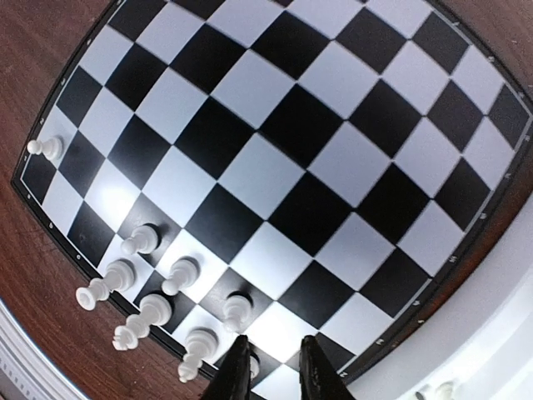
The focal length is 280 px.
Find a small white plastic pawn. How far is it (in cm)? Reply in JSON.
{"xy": [184, 271], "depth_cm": 14.0}
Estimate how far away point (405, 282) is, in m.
0.141
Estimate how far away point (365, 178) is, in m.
0.137
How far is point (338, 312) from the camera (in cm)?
14.5
